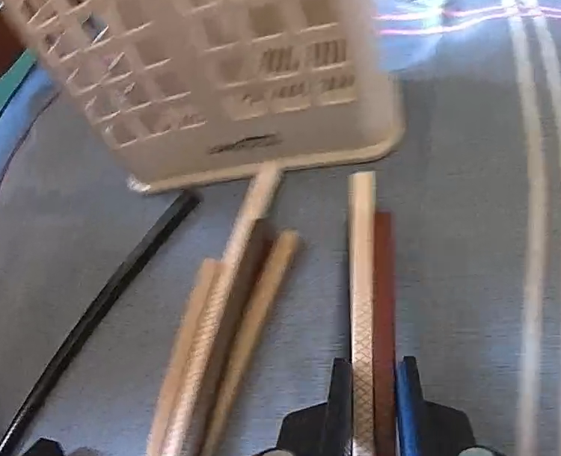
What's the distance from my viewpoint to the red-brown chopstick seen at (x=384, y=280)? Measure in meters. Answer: Somewhere near 0.137 meters.
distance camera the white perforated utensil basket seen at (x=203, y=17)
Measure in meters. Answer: Somewhere near 0.140 meters.
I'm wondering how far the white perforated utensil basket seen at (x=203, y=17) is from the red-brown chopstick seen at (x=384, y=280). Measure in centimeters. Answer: About 10.3 centimeters.
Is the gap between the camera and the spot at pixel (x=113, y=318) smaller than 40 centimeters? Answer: Yes.
